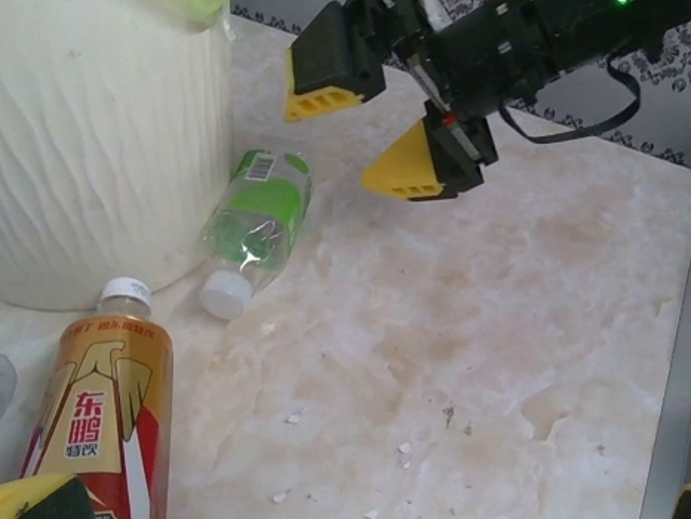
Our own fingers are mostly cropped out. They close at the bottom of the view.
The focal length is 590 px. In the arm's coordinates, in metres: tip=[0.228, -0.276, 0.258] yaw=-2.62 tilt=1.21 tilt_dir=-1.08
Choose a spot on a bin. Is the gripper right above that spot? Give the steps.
Bin: pixel (60, 128)
Going straight down, the gripper lands: below the picture
Gap right in the picture ~ -0.159 m
Gap up in the picture ~ 0.227 m
Picture right, in the arm's axes = (cos(yaw), sin(yaw)) = (cos(-2.62), sin(-2.62)) = (-0.867, -0.498)
Picture up, in the arm's axes = (-sin(yaw), cos(yaw)) = (0.498, -0.867)
Move = gap right * picture right + gap up * picture up = -0.159 * (-0.867, -0.498) + 0.227 * (0.498, -0.867) = (0.251, -0.118) m
New position = tip + move = (0.228, -0.276) + (0.251, -0.118) = (0.479, -0.394) m
Length of the move = sqrt(0.251**2 + (-0.118)**2) = 0.277 m
Lined up (within 0.02 m)? 0.277 >= 0.02, so no
